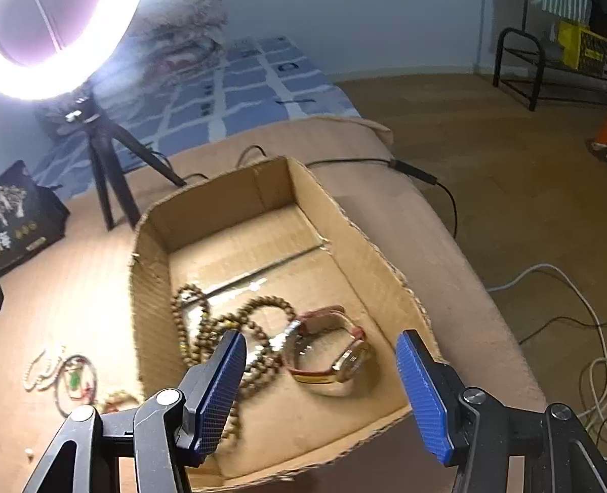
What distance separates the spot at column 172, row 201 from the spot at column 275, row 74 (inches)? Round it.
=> 25 inches
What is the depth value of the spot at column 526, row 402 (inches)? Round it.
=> 7 inches
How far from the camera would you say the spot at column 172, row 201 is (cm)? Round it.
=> 29 centimeters
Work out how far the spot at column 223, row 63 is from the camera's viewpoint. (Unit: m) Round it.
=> 0.95 meters
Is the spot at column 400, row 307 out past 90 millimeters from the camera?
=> yes
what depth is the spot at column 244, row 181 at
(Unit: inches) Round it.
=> 12 inches
